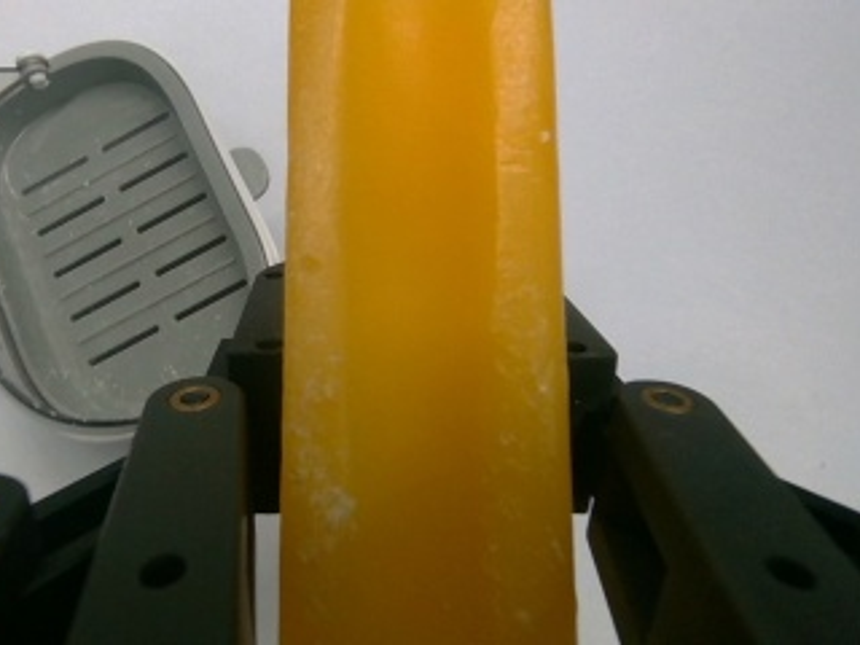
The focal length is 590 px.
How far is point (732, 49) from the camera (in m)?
0.281
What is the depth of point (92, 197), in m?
0.194
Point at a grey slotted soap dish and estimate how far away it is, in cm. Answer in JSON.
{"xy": [92, 237], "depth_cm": 19.1}
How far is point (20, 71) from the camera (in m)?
0.187
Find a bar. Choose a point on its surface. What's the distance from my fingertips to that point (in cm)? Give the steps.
Where the fingertips would meet: at (386, 297), depth: about 10.8 cm
Bar: at (423, 202), depth: about 7.3 cm
Forward = object depth - fingertip depth = 7.3 - 10.8 = -3.5 cm
Right of the fingertips: about 0.3 cm
Down from the fingertips: about -1.0 cm
Distance = sqrt(forward^2 + right^2 + down^2) = sqrt((-3.5)^2 + 0.3^2 + (-1.0)^2) = 3.7 cm
